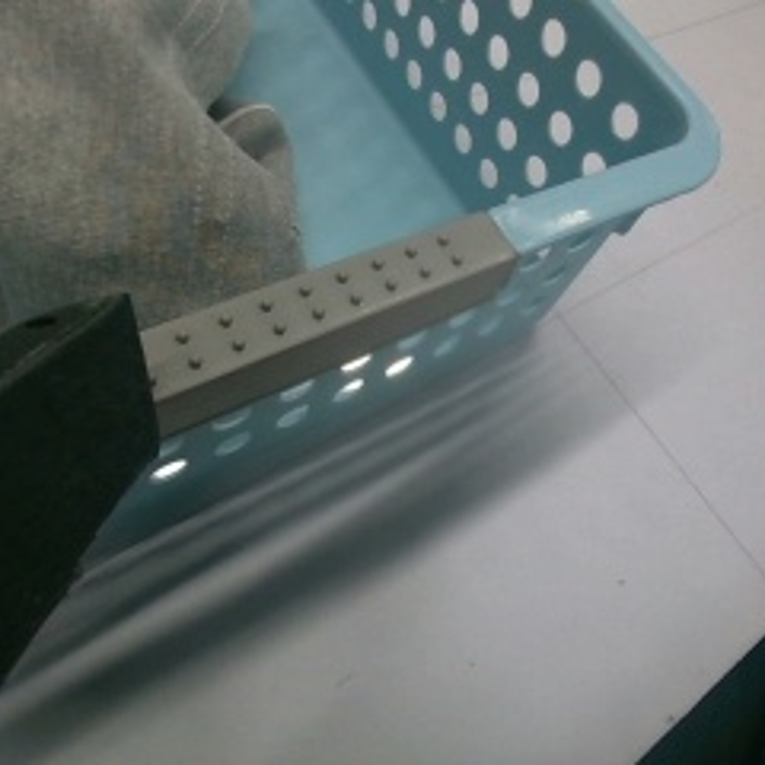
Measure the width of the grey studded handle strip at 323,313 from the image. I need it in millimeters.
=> Approx. 15 mm
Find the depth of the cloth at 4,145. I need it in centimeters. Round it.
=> Approx. 12 cm
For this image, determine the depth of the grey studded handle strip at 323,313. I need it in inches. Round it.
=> Approx. 4 in
